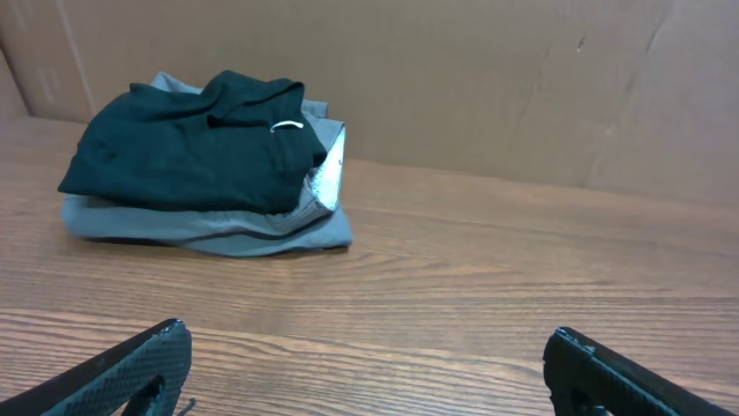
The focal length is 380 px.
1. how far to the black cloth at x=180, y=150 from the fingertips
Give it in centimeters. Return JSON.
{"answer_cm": 32.2}
